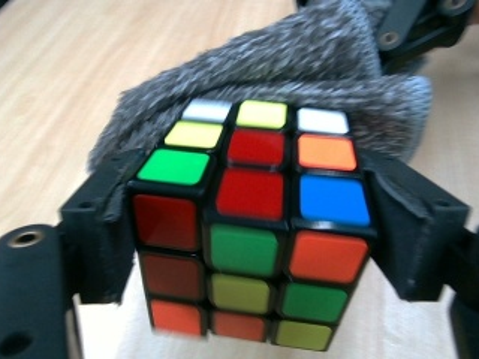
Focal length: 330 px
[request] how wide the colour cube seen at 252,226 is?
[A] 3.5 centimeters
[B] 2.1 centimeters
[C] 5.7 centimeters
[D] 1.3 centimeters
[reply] [C] 5.7 centimeters
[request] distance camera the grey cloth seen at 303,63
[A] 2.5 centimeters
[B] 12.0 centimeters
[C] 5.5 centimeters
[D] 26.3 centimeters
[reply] [B] 12.0 centimeters
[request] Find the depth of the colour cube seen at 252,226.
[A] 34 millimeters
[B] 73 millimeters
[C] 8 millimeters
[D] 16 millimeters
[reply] [B] 73 millimeters
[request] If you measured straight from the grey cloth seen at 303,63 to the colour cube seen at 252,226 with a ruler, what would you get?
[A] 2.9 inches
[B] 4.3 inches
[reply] [A] 2.9 inches
